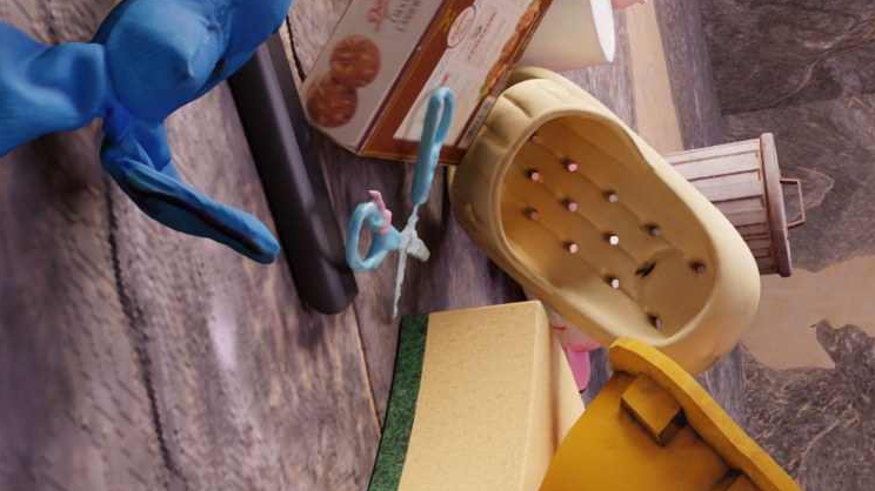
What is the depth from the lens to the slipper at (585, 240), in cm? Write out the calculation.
Edge pixels: (482, 124), (737, 343)
True size across the line of sight ≈ 18.1 cm
Apparent size = √((737 − 482)² + (343 − 124)²) = 336 px
Focal length ≈ 1080 px
Depth = focal length × true size ÷ apparent size = 1080 × 18.1 ÷ 336 = 58.2 cm
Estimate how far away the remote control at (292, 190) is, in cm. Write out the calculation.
Edge pixels: (252, 55), (337, 314)
True size across the line of sight ≈ 11.4 cm
Apparent size = √((337 − 252)² + (314 − 55)²) = 273 px
Depth = focal length × true size ÷ apparent size = 1080 × 11.4 ÷ 273 = 45.1 cm
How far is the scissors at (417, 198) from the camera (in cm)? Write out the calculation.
Edge pixels: (453, 92), (353, 272)
True size across the line of sight ≈ 9.8 cm
Apparent size = √((453 − 353)² + (272 − 92)²) = 206 px
Depth = focal length × true size ÷ apparent size = 1080 × 9.8 ÷ 206 = 51.4 cm
